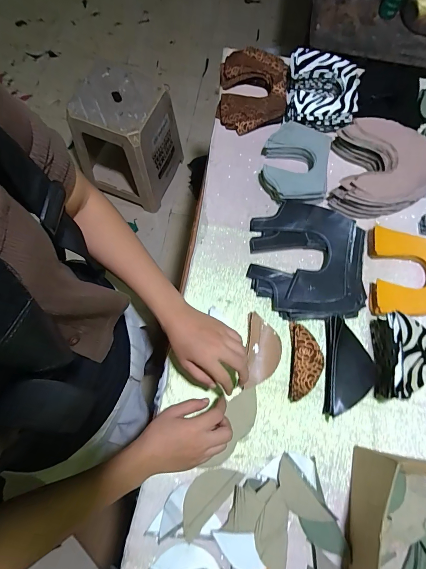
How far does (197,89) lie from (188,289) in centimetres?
146.9

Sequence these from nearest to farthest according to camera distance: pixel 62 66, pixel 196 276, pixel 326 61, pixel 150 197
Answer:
1. pixel 196 276
2. pixel 326 61
3. pixel 150 197
4. pixel 62 66

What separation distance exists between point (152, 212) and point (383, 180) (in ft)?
3.209

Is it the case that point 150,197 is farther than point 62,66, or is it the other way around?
point 62,66

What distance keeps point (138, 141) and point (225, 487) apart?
1.007 metres

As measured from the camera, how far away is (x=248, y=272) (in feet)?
1.808

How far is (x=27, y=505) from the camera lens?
33.5 centimetres

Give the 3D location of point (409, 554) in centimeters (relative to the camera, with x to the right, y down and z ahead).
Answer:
(26.4, 36.3, 42.5)

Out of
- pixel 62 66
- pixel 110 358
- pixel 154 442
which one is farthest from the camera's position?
pixel 62 66

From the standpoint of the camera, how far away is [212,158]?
2.051ft

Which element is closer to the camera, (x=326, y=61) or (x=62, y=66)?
(x=326, y=61)

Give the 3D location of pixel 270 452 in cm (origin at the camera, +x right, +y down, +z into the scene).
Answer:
(8.5, 25.0, 47.1)

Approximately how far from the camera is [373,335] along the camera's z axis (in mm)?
520

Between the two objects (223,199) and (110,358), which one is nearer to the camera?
(110,358)

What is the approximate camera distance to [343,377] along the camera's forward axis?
0.471 m

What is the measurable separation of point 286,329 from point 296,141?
352mm

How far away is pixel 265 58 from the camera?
2.142ft

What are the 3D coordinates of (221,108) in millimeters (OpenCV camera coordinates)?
(18, -355, 637)

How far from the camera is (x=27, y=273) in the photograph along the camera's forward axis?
23.7cm

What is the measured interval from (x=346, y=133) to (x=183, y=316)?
1.525 feet

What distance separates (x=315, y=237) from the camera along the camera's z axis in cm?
55.5

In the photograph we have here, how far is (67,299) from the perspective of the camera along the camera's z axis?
0.274 meters

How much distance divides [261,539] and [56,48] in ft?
6.811
